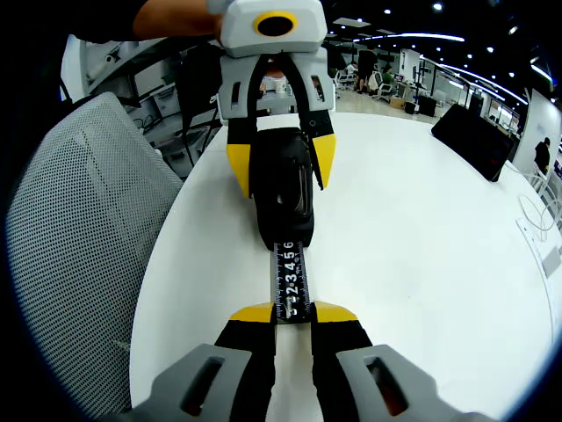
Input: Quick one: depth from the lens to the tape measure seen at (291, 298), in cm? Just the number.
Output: 11.9
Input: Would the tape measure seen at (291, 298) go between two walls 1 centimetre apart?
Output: No.
